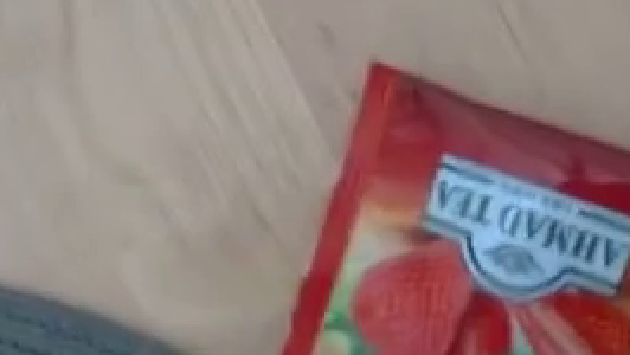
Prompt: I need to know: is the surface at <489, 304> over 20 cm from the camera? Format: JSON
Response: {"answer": false}

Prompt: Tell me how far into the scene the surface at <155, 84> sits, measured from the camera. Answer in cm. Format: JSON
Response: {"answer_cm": 14.4}

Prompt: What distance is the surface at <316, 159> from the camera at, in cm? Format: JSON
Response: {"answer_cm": 13.0}

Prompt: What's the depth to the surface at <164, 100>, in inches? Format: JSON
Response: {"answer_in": 5.6}

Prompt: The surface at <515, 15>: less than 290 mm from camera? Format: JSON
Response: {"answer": true}

